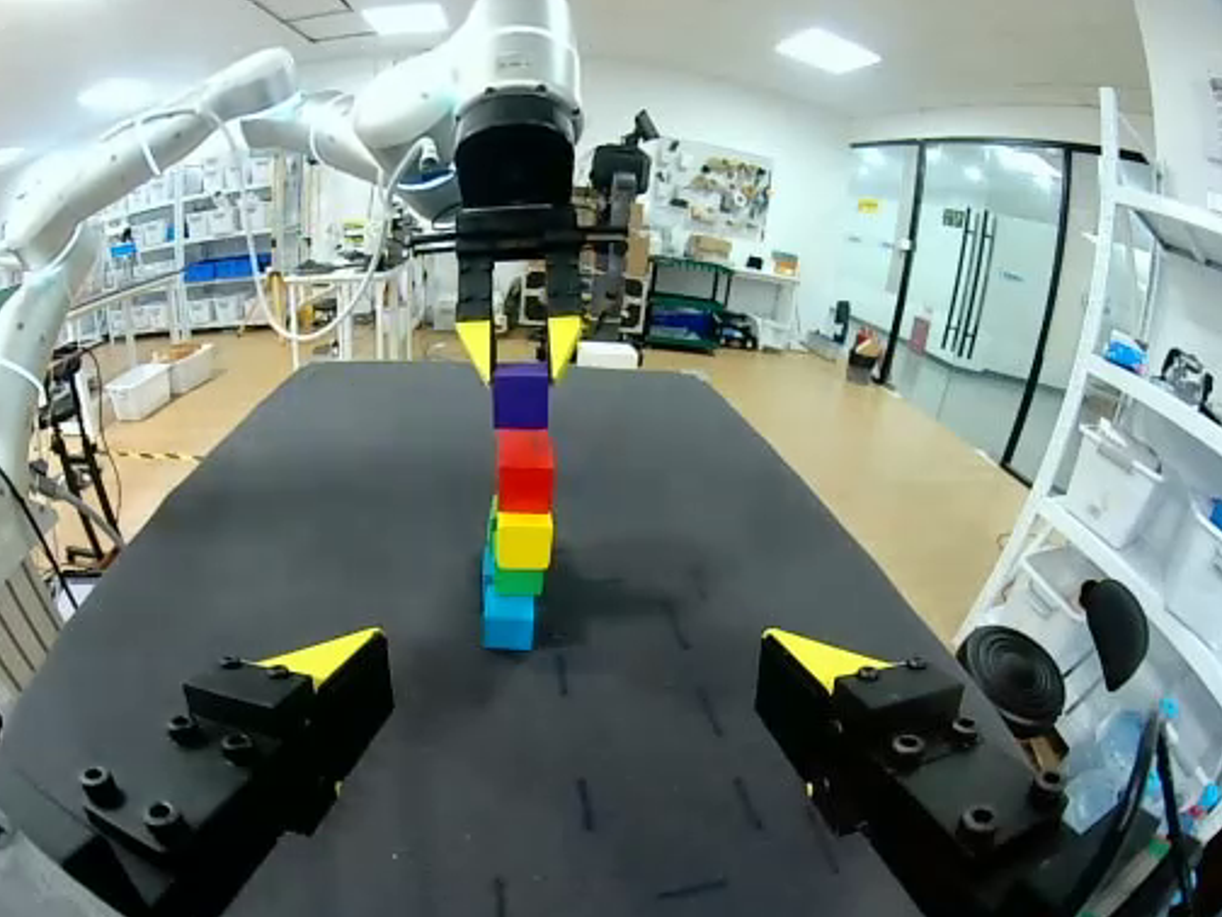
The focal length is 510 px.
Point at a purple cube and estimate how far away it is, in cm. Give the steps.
Pixel: (520, 384)
Edge pixels: (521, 362), (521, 428)
Apparent size = 428 - 362 = 66 px
True size ≈ 3.6 cm
Distance from the camera = focal length * true size / apparent size = 510 * 3.6 / 66 = 27.8 cm
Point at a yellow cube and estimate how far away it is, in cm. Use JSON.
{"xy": [524, 534], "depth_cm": 28.0}
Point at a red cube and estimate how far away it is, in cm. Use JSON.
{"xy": [524, 462], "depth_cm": 28.0}
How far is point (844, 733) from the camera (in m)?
0.063
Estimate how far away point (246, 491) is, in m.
0.417
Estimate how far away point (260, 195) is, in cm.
328.7
